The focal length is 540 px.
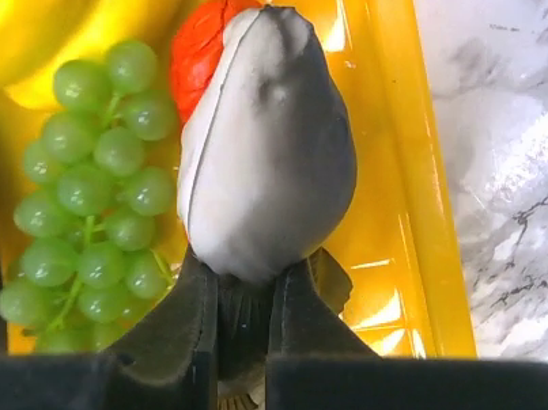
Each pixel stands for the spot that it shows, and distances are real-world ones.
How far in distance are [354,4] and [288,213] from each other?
0.116 m

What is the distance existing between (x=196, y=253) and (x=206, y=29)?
9.1 cm

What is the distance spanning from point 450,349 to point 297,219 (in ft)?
0.255

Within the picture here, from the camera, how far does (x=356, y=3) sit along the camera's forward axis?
7.78 inches

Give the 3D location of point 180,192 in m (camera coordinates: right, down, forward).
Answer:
(-0.020, -0.003, 0.117)

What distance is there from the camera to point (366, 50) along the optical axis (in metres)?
0.201

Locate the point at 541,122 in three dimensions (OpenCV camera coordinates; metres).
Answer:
(0.100, -0.031, 0.197)

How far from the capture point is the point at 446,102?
202 millimetres

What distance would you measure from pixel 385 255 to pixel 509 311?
0.055 meters

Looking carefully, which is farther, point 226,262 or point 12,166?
point 12,166

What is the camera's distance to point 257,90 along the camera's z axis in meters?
0.105

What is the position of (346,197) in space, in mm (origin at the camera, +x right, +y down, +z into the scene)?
(17, -2, 126)

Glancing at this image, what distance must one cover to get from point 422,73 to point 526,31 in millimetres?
73

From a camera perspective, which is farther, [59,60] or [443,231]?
[59,60]

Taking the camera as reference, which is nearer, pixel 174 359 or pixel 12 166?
pixel 174 359

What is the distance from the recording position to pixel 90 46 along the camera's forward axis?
0.183 metres

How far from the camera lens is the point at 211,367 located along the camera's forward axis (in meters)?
0.073

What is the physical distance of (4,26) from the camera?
16.4 centimetres

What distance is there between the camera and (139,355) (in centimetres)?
7.8

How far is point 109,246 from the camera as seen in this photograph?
0.202 metres

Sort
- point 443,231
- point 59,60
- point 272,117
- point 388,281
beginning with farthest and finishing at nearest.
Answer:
point 388,281 → point 59,60 → point 443,231 → point 272,117

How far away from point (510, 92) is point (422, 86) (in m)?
0.070

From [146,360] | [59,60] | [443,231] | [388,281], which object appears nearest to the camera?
[146,360]
